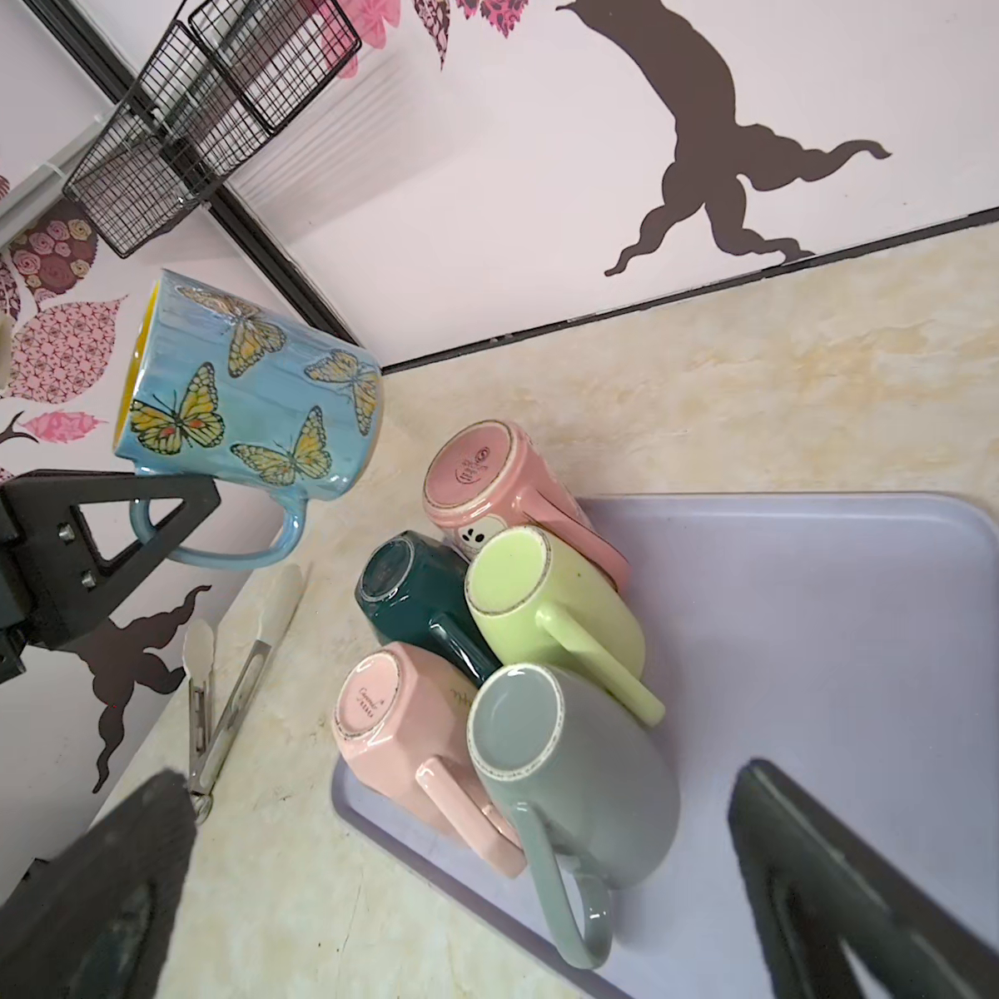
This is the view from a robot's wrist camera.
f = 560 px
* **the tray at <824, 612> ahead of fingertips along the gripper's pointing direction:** 187 mm
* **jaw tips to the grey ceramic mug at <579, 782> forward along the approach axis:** 105 mm
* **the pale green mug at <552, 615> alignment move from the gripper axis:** 46 mm to the right, then 107 mm down
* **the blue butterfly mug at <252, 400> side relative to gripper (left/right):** left
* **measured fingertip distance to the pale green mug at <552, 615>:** 212 mm
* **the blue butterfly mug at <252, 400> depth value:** 261 mm
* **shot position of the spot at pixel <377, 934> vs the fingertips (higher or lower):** lower
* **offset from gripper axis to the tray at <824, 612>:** 199 mm to the right, then 112 mm down
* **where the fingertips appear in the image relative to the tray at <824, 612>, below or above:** below
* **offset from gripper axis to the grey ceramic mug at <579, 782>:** 51 mm to the right, then 136 mm down
